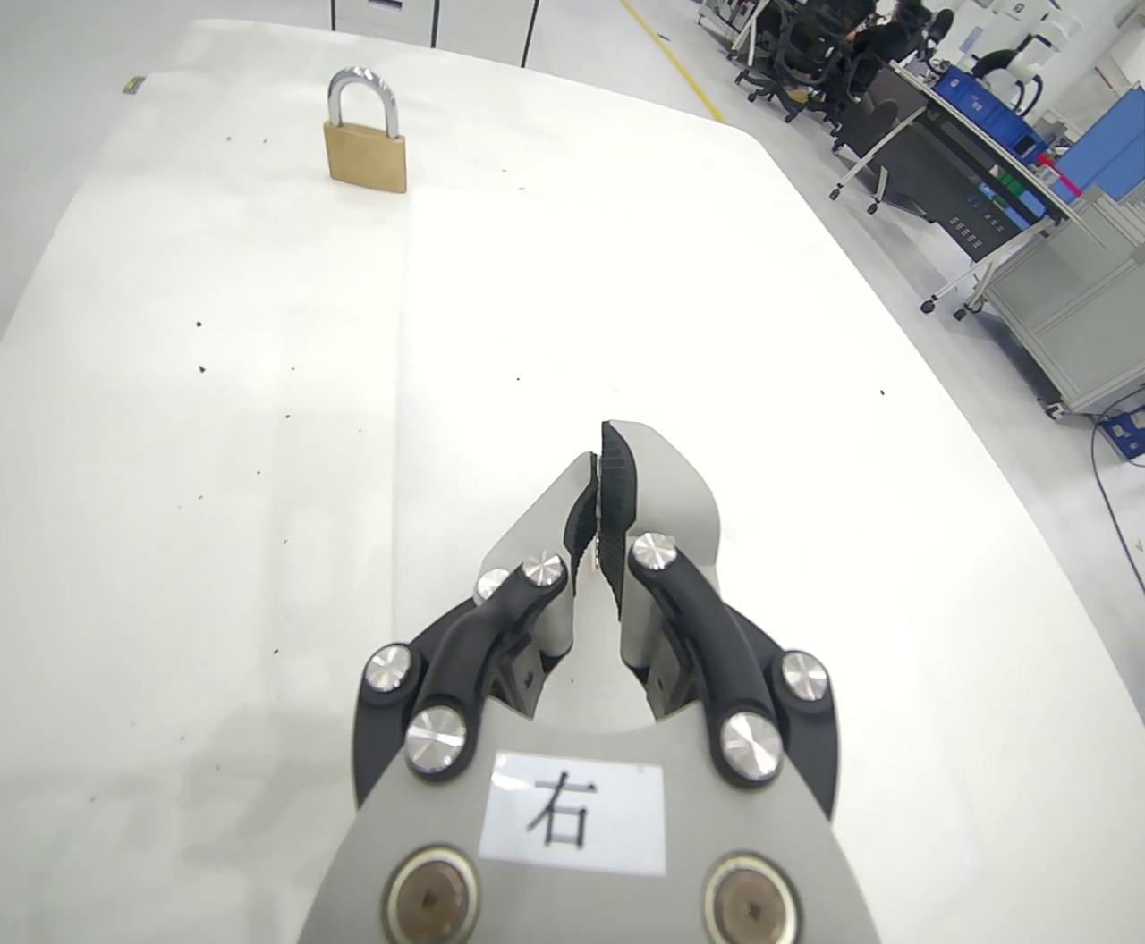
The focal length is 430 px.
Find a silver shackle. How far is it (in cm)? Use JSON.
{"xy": [355, 73], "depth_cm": 21.5}
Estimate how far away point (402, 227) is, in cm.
26.1
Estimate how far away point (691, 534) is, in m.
0.092
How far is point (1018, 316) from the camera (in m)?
2.294
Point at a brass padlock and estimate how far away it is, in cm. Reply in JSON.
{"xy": [363, 155], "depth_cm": 25.0}
